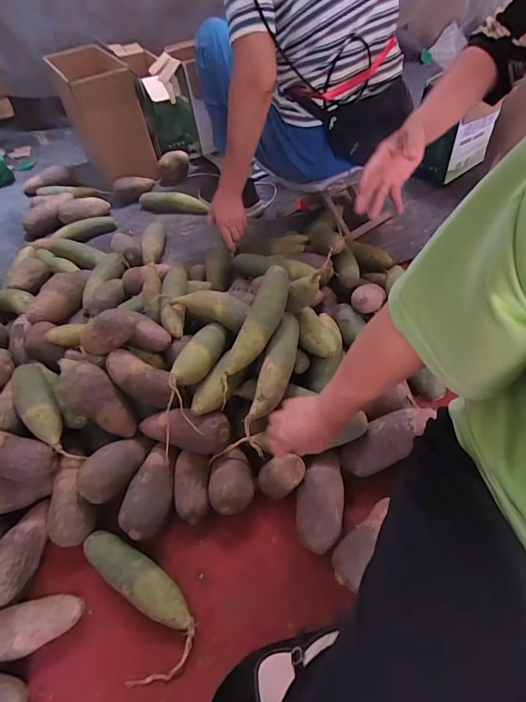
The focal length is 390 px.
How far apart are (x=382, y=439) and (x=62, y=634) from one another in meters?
0.571

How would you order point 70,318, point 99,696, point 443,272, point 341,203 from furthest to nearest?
point 341,203 > point 70,318 > point 99,696 > point 443,272

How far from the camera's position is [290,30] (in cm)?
76.9

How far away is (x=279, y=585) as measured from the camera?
0.612 meters

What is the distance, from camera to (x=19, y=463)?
25.01 inches

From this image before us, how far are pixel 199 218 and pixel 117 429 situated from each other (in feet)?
2.734

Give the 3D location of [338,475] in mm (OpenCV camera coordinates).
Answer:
(125, 206, 644)

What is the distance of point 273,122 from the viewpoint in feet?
2.853

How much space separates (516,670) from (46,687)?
2.028 feet

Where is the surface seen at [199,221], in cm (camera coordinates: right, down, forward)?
(-20.6, -42.3, 130.0)

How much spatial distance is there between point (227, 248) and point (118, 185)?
63.8 centimetres

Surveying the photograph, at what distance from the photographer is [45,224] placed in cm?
128.5

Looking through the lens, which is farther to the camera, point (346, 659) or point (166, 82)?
point (166, 82)

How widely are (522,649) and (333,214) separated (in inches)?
41.77

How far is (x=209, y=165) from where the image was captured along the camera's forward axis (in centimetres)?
149.7

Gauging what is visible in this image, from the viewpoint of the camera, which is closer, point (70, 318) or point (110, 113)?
point (70, 318)

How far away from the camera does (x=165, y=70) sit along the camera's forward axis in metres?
1.239

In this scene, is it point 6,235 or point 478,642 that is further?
point 6,235

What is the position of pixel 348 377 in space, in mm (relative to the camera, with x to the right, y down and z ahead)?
(94, 28, 423)

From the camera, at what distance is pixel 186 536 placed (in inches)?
25.90

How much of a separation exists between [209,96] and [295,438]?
3.316 ft

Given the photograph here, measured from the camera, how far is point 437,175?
131.8cm

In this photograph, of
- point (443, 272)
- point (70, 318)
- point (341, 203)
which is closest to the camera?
point (443, 272)
